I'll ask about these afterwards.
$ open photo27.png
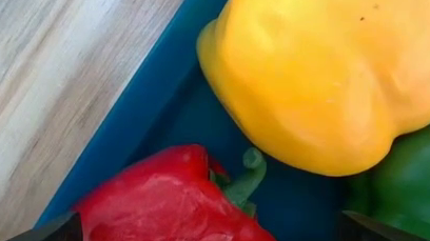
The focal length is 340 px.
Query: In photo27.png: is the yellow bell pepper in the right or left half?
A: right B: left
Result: A: right
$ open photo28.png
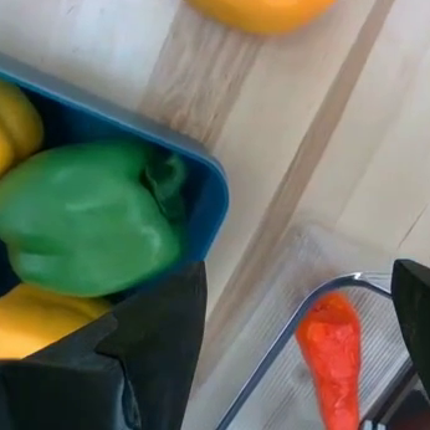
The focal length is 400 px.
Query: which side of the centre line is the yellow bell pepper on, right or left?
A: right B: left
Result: B: left
